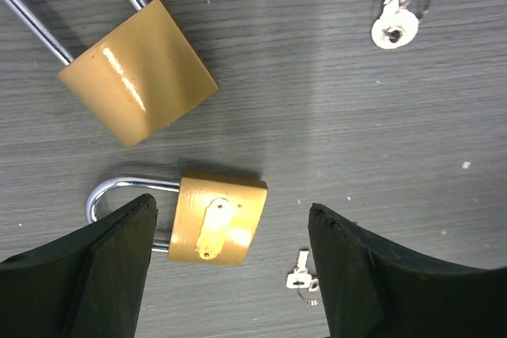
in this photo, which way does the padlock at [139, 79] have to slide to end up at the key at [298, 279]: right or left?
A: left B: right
B

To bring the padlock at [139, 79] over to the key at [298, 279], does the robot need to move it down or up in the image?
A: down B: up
A

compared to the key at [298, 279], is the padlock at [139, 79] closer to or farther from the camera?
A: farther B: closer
B

